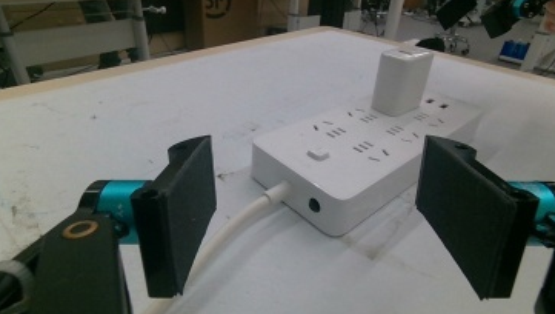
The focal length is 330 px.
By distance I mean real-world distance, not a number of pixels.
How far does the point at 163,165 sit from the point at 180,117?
81 mm

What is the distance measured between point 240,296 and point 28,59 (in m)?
1.81

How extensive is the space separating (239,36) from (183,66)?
242.0 centimetres

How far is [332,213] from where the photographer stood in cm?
19.3

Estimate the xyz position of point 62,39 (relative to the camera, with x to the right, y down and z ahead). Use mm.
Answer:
(-998, -547, 1567)

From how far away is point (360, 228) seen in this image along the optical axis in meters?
0.21

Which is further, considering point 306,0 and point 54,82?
point 306,0

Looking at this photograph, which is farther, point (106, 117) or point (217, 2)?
point (217, 2)

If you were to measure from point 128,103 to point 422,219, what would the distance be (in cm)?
29.5

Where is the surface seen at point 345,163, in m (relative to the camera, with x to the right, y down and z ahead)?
(0.044, 0.004, 0.217)

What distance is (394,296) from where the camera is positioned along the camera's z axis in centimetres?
17.0

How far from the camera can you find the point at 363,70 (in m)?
0.48

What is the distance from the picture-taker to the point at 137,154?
268 millimetres

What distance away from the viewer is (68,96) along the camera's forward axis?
1.162 feet

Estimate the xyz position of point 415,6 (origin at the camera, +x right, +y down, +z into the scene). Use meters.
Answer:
(1.467, -1.588, 3.462)

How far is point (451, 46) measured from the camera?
313.6 cm

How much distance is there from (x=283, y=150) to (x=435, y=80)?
33.6cm

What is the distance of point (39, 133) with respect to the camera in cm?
28.9

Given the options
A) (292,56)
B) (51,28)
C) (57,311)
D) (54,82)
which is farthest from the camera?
(51,28)

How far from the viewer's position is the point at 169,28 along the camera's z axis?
98.79 inches

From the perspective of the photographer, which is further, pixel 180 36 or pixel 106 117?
pixel 180 36

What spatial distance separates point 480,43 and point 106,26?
11.770ft

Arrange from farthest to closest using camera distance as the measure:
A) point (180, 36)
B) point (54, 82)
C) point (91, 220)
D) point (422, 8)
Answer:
point (422, 8) → point (180, 36) → point (54, 82) → point (91, 220)
